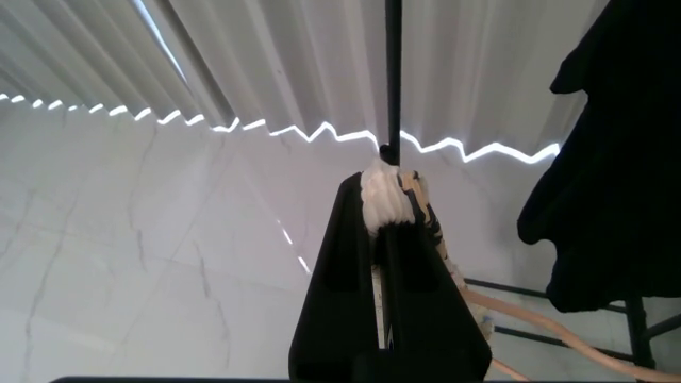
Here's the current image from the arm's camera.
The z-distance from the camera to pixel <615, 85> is 53 cm.
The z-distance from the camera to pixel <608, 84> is 54 cm.
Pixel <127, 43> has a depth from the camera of 149 cm.
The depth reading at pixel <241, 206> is 147 cm.
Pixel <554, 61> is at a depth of 101 cm.
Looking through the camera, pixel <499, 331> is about 113 cm away.
